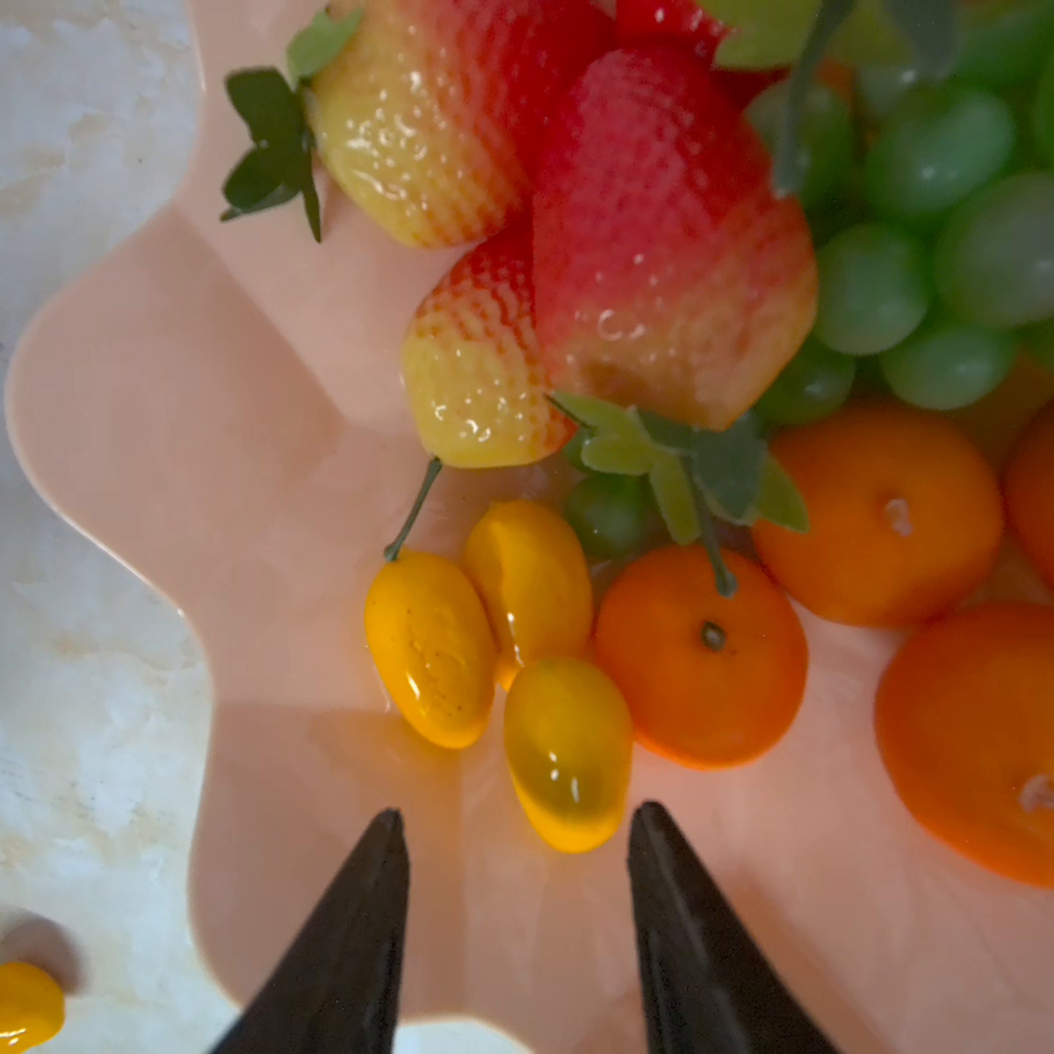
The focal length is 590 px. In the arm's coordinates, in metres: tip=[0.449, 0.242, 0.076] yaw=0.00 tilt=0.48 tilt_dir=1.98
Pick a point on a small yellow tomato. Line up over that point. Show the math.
Small yellow tomato: pixel (567, 715)
Going straight down, the gripper lands at: (540, 804)
Error right in the image ≈ 0.005 m
Error up in the image ≈ 0.016 m
Image right, in the arm's axes = (cos(yaw), sin(yaw)) = (cos(0.00), sin(0.00)) = (1.000, 0.000)
Image up, in the arm's axes = (-sin(yaw), cos(yaw)) = (0.000, 1.000)
Move = error right × image right + error up × image up = 0.005 × (1.000, 0.000) + 0.016 × (0.000, 1.000) = (0.005, 0.016) m
Target = tip + move = (0.449, 0.242) + (0.005, 0.016) = (0.454, 0.258) m
Length of the move = √(0.005² + 0.016²) = 0.017 m
Lined up before the move (within 0.02 m)? 0.017 < 0.02, so yes
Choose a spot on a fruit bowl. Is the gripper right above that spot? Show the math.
Fruit bowl: pixel (210, 426)
Going straight down, the gripper lands at: (540, 804)
Error right in the image ≈ -0.066 m
Error up in the image ≈ 0.064 m
Image right, in the arm's axes = (cos(yaw), sin(yaw)) = (cos(0.00), sin(0.00)) = (1.000, 0.000)
Image up, in the arm's axes = (-sin(yaw), cos(yaw)) = (0.000, 1.000)
Move = error right × image right + error up × image up = -0.066 × (1.000, 0.000) + 0.064 × (0.000, 1.000) = (-0.066, 0.064) m
Target = tip + move = (0.449, 0.242) + (-0.066, 0.064) = (0.383, 0.306) m
Length of the move = √((-0.066)² + 0.064²) = 0.092 m
Lined up (within 0.02 m)? 0.092 ≥ 0.02, so no
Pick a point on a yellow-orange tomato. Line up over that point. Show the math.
Yellow-orange tomato: pixel (5, 1012)
Going straight down, the gripper lands at: (540, 804)
Error right in the image ≈ -0.173 m
Error up in the image ≈ -0.098 m
Image right, in the arm's axes = (cos(yaw), sin(yaw)) = (cos(0.00), sin(0.00)) = (1.000, 0.000)
Image up, in the arm's axes = (-sin(yaw), cos(yaw)) = (0.000, 1.000)
Move = error right × image right + error up × image up = -0.173 × (1.000, 0.000) + (-0.098) × (0.000, 1.000) = (-0.173, -0.098) m
Target = tip + move = (0.449, 0.242) + (-0.173, -0.098) = (0.276, 0.144) m
Length of the move = √((-0.173)² + (-0.098)²) = 0.199 m
Lined up before the move (within 0.02 m)? 0.199 ≥ 0.02, so no
